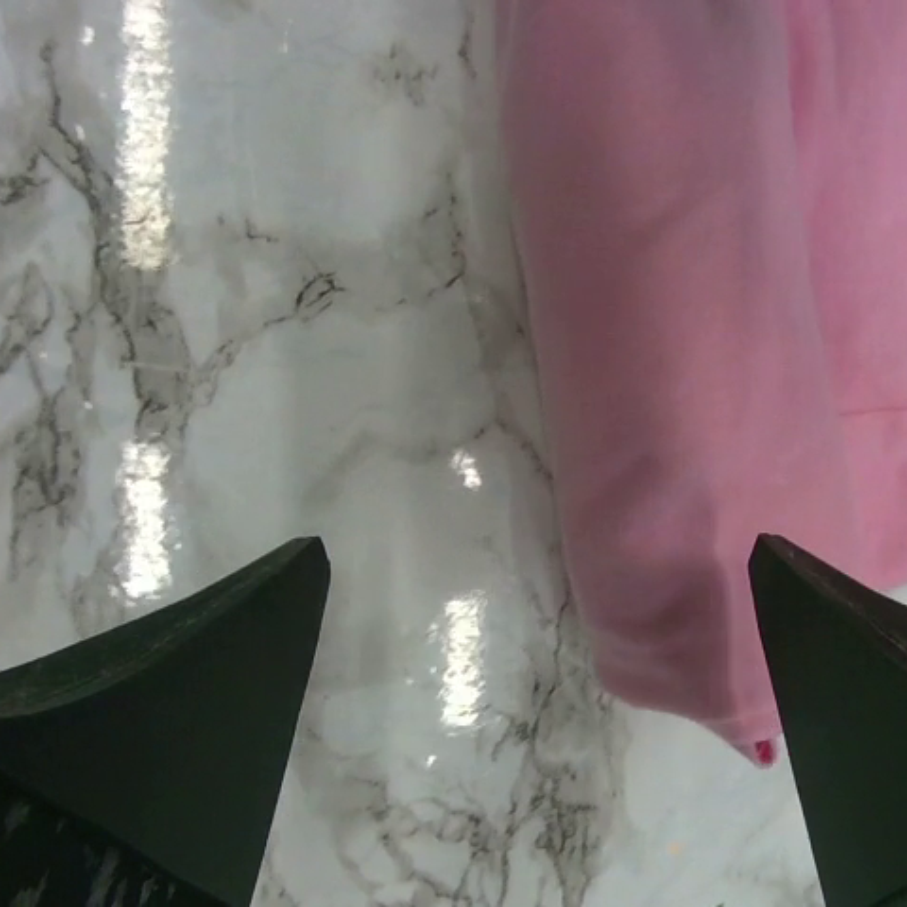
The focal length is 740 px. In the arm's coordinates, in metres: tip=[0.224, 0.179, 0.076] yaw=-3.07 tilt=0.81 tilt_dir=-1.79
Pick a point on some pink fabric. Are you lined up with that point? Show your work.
Pink fabric: pixel (752, 216)
Going straight down, the gripper lands at: (479, 505)
Gap right in the picture ≈ 0.050 m
Gap up in the picture ≈ 0.070 m
Picture right, in the arm's axes = (cos(yaw), sin(yaw)) = (cos(-3.07), sin(-3.07)) = (-0.997, -0.072)
Picture up, in the arm's axes = (-sin(yaw), cos(yaw)) = (0.072, -0.997)
Move = gap right * picture right + gap up * picture up = 0.050 * (-0.997, -0.072) + 0.070 * (0.072, -0.997) = (-0.045, -0.073) m
Goal = tip + move = (0.224, 0.179) + (-0.045, -0.073) = (0.179, 0.106) m
Length of the move = sqrt((-0.045)^2 + (-0.073)^2) = 0.086 m
Lined up (within 0.02 m)? 0.086 >= 0.02, so no
